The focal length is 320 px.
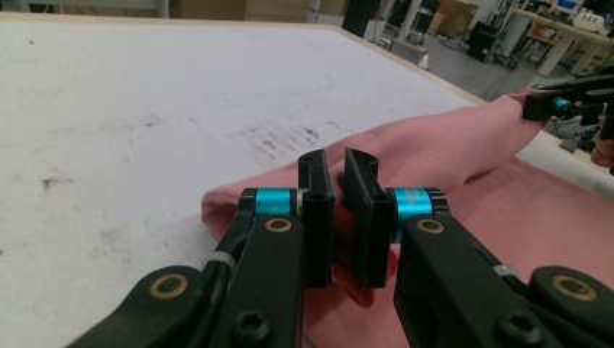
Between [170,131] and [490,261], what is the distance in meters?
0.217

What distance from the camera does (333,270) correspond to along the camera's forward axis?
0.092m

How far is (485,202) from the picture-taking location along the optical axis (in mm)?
259

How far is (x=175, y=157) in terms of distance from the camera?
207mm

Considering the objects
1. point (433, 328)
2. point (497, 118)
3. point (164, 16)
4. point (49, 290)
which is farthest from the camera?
point (164, 16)

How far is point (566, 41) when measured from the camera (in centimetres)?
222.6

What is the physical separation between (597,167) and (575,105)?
0.594 ft

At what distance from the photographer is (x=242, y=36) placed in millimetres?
431

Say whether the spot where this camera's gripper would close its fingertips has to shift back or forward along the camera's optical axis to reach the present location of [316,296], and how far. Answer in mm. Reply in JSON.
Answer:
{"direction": "forward", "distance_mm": 35}

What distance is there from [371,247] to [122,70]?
28.9 centimetres

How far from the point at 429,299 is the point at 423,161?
135 mm

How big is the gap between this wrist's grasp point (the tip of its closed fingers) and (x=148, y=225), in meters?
0.105

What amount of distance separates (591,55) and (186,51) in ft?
12.008

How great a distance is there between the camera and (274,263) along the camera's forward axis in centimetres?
6.1

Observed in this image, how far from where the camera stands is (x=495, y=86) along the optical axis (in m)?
3.415

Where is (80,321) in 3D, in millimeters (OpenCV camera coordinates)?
(-88, 57, 120)

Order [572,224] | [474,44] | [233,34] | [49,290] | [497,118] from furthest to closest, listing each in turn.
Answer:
[474,44], [233,34], [572,224], [497,118], [49,290]

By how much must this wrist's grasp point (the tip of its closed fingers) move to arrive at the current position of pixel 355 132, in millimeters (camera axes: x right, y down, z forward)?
(36, -46, 184)

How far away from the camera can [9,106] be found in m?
0.205

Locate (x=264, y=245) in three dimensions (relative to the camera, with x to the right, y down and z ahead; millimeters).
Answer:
(-9, 15, 65)

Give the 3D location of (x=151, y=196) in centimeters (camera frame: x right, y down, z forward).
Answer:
(-8.8, 1.3, 17.7)

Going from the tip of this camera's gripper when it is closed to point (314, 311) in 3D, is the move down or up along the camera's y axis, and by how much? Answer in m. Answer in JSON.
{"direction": "down", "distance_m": 0.056}

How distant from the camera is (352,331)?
140mm

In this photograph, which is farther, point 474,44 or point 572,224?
point 474,44

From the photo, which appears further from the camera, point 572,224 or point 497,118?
point 572,224

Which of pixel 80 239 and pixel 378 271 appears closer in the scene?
pixel 378 271

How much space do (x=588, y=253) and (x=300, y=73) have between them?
12.64 inches
